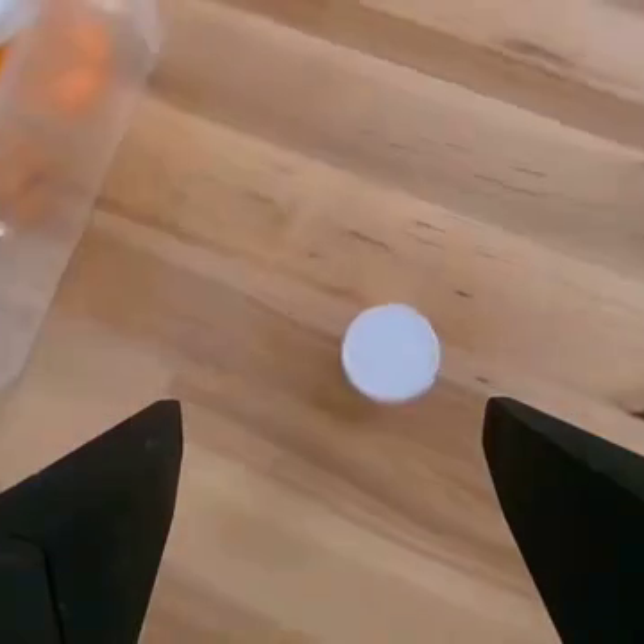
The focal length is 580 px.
the white cap at (390, 347) width across = 2.6 cm.
